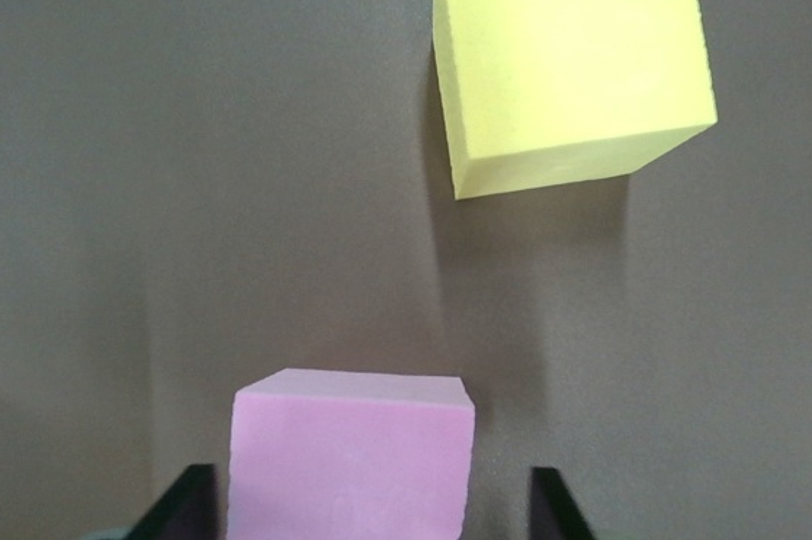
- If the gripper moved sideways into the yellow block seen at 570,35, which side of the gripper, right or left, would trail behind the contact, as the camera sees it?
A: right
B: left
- B
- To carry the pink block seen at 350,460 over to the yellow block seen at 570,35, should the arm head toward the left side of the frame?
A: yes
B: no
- B
